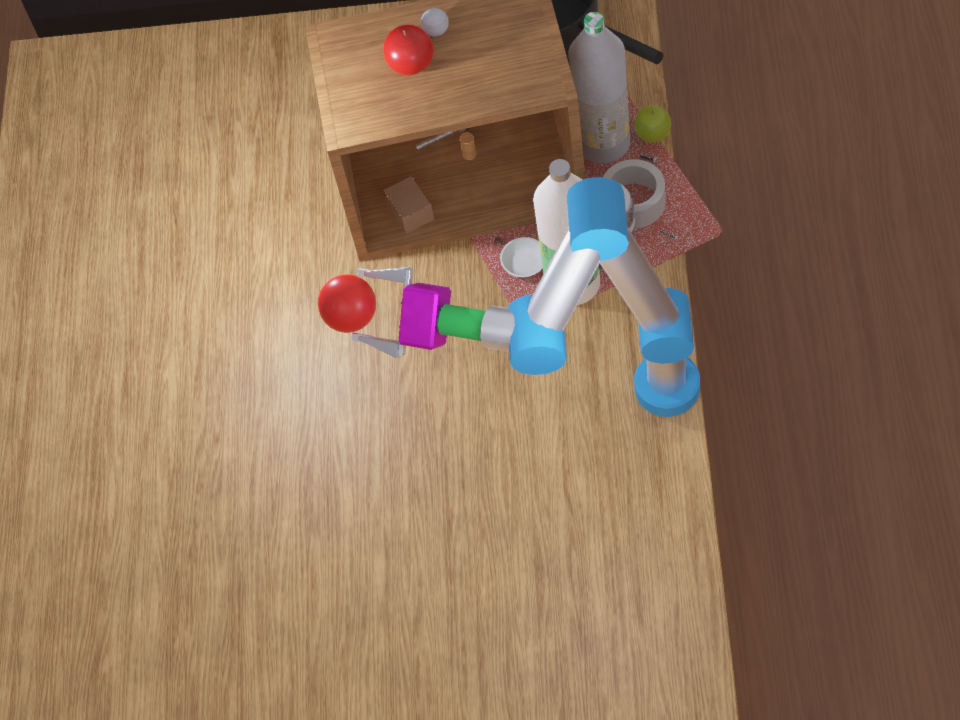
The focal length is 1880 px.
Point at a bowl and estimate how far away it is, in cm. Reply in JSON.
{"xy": [522, 257], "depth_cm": 302.5}
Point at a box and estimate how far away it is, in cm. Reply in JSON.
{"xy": [408, 204], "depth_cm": 303.1}
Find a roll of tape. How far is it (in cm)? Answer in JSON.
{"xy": [646, 178], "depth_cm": 305.5}
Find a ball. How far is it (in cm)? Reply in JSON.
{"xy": [434, 22], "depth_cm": 285.5}
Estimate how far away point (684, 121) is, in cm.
395.5
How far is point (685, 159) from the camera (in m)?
3.906
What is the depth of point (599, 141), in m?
3.054
